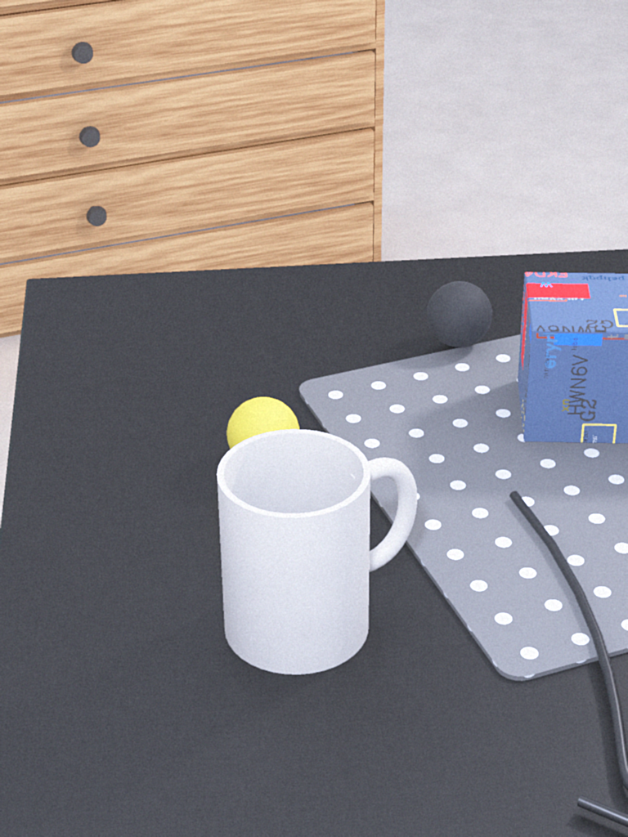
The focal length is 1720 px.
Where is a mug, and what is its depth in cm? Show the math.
Pixel: (302, 557)
Edge pixels: (317, 431), (317, 671)
Apparent size = 671 - 431 = 240 px
True size ~ 12.1 cm
Depth = focal length * true size / apparent size = 1720 * 12.1 / 240 = 86.7 cm
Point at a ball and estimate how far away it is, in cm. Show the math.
Pixel: (459, 314)
Edge pixels: (459, 281), (459, 346)
Apparent size = 346 - 281 = 65 px
True size ~ 4.2 cm
Depth = focal length * true size / apparent size = 1720 * 4.2 / 65 = 111.1 cm
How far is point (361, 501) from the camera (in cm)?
83.1
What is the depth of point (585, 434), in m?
1.029
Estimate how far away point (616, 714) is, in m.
0.828
